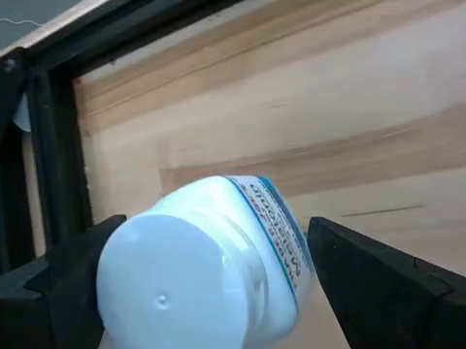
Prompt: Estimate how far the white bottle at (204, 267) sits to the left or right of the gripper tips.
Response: 0.3 inches left.

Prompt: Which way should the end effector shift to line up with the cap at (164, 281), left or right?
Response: Left.

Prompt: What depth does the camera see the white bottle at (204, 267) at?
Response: 2.5 inches.

